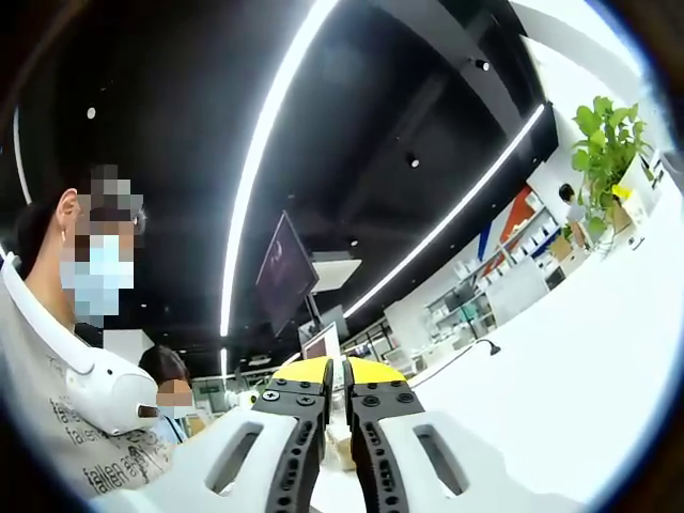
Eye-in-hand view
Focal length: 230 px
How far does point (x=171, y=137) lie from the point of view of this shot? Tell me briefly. It's about 1.52 m away.
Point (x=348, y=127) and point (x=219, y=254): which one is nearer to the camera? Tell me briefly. Point (x=348, y=127) is closer to the camera.
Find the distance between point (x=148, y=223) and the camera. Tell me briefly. 2.07 m, roughly.
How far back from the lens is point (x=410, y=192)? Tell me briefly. That's 3.30 m.
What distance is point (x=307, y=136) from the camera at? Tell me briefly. I'd estimate 2.12 m.
